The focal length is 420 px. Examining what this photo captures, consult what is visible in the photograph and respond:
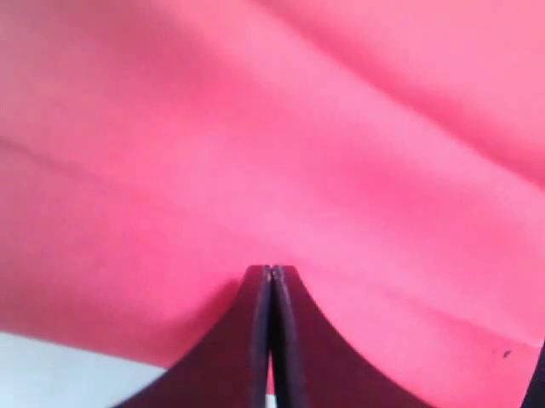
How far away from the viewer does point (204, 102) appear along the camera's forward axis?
4.57 inches

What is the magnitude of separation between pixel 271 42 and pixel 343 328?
0.104 metres

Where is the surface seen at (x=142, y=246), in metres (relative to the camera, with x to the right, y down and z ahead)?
(-0.037, 0.018, 0.122)

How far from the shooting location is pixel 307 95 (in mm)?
127

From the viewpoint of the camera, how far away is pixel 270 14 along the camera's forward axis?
0.376 feet

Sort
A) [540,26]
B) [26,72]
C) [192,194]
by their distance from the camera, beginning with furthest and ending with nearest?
[540,26]
[192,194]
[26,72]

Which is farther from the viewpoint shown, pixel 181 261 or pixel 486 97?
pixel 486 97

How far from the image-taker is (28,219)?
0.109 metres

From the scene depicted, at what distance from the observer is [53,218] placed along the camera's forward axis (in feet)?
0.363

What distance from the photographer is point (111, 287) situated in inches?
4.78

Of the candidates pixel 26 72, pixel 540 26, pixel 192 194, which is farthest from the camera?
pixel 540 26

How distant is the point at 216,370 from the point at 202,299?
0.219ft

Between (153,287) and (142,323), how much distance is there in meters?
0.012

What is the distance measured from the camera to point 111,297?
0.401 ft

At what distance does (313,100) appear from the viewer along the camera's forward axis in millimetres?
128

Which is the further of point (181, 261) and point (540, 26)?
point (540, 26)

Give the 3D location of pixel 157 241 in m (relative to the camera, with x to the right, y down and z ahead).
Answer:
(-0.033, 0.017, 0.123)

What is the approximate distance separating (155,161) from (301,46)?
53mm

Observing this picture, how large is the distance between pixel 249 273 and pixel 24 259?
0.059m

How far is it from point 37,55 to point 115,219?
0.045 m

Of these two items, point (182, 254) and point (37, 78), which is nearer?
point (37, 78)

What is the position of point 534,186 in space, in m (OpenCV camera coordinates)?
(0.107, 0.001, 0.172)

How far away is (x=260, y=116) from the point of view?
0.123 m
